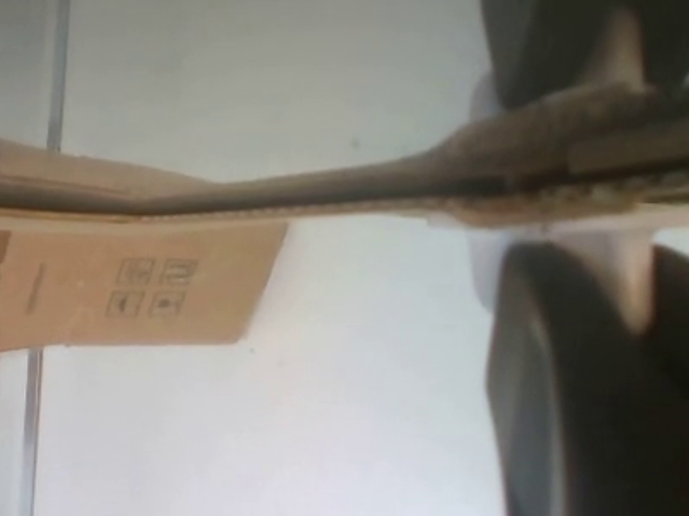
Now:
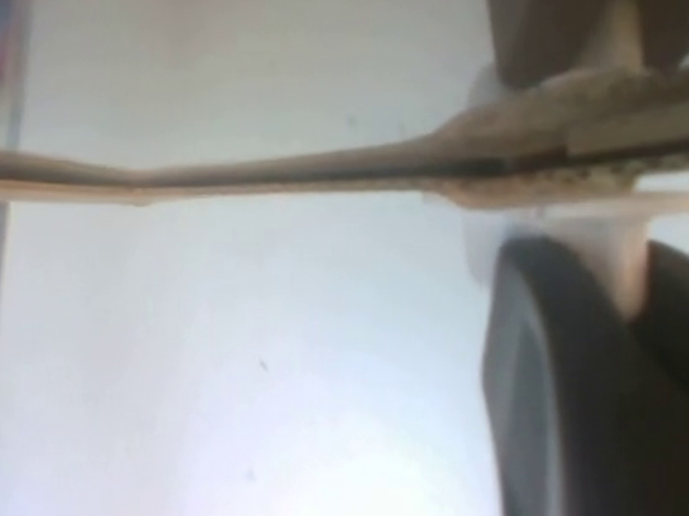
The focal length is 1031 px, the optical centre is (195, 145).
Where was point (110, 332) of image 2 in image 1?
out of view
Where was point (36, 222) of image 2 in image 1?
[64, 475]
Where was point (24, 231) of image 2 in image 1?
[53, 482]
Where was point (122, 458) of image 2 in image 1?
out of view
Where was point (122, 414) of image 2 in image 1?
out of view
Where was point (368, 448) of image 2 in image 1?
out of view
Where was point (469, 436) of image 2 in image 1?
out of view
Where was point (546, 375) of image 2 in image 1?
on the gripper
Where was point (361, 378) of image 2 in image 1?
out of view
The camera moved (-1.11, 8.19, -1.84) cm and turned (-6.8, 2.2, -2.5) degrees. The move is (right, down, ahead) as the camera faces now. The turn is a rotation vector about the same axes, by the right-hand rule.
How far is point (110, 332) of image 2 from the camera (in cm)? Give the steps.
Match in image 1: out of view, so can't triangulate
Estimated depth ≈ 62.2 cm
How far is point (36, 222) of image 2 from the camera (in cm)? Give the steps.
Match in image 1: (64, 475)
Lens distortion: small
With the camera's turn undone = (64, 475) rotated by (6.8, -2.2, 2.5) degrees = (17, 339)
Shift in y = 339 − 222 = 117 px
Pixels from centre = 339 − 145 = 194 px
Depth = (focal length × move down − pixels from centre × move ahead) ÷ shift = (1031 × 8.19 − 194 × (-1.84)) ÷ 117 = (8443.89 − (-356.96)) ÷ 117 = 8800.85 ÷ 117 = 75.2 cm
